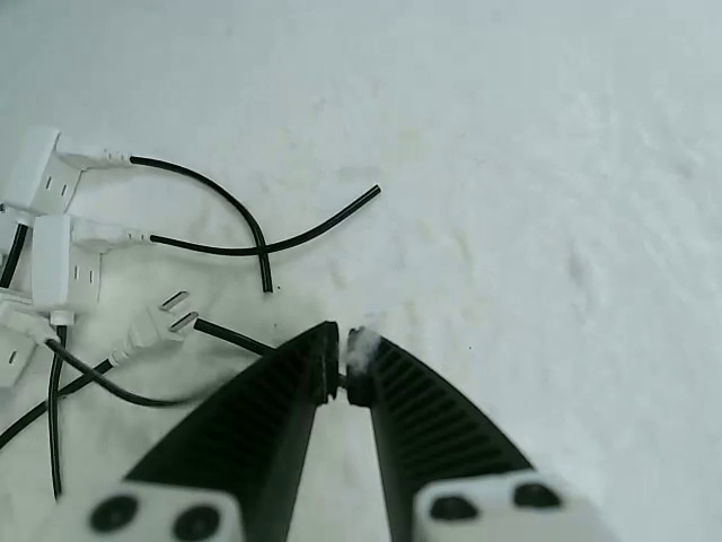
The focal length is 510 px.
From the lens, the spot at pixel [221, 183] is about 26.6 cm away.
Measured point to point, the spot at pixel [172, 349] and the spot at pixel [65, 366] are 6.6 cm apart.
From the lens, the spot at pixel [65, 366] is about 27.0 cm away.
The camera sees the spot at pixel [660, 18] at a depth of 21.8 cm.
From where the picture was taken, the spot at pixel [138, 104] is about 29.7 cm away.
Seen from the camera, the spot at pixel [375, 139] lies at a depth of 24.6 cm.
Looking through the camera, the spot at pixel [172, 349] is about 25.3 cm away.
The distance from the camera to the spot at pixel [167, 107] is 28.9 cm.
